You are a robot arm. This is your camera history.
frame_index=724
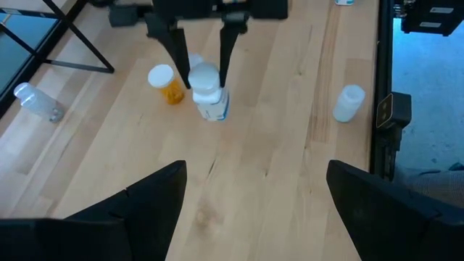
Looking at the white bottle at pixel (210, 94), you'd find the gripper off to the right in this shot.
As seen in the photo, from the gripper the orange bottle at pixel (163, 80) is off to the left.
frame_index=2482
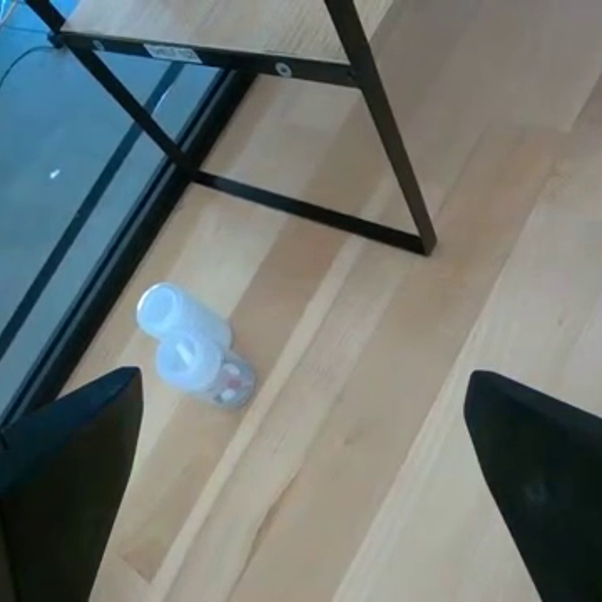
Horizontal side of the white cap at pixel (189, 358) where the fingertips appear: right
